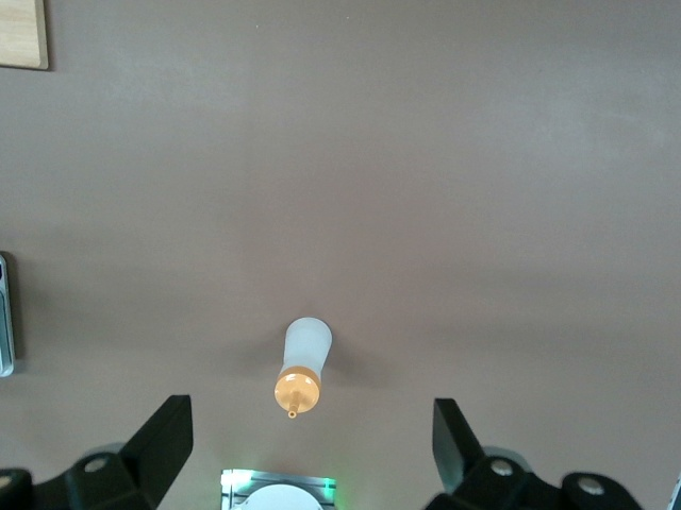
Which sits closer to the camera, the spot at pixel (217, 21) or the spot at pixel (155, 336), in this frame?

spot at pixel (217, 21)

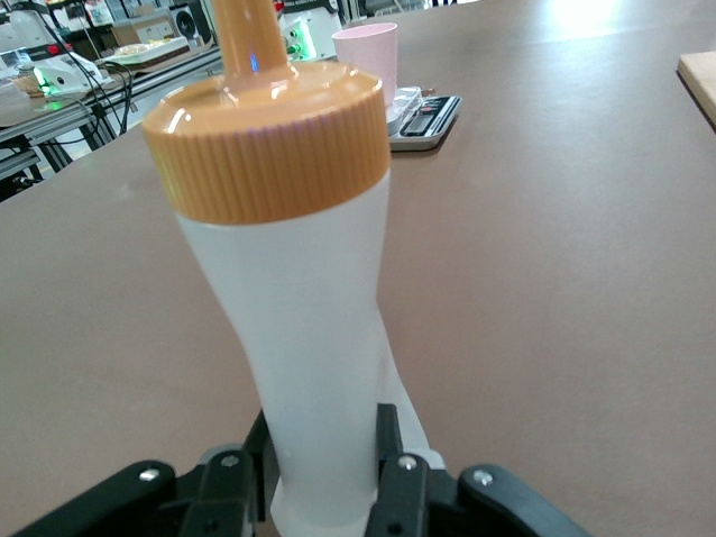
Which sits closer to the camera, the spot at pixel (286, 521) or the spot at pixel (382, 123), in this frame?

spot at pixel (382, 123)

